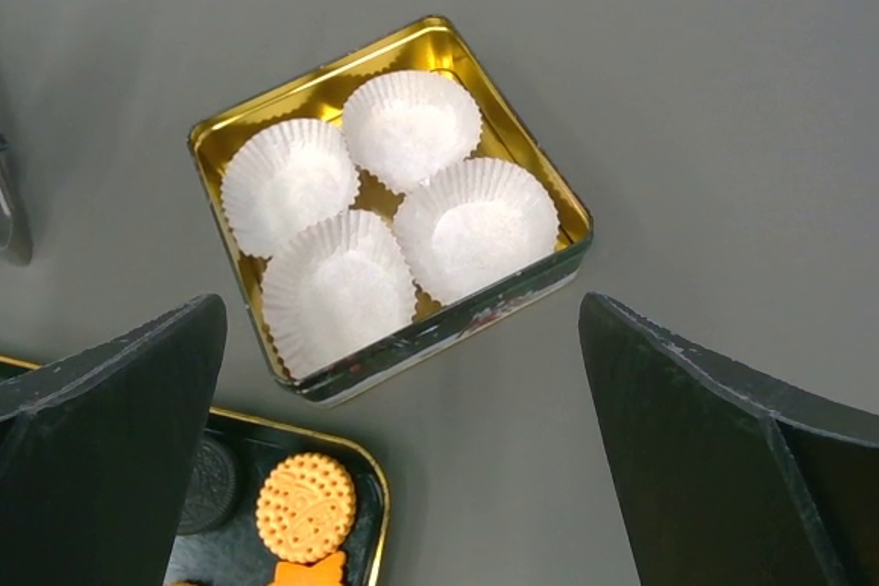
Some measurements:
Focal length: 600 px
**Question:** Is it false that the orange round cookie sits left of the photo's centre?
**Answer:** no

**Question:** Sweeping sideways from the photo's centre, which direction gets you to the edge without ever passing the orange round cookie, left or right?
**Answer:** right

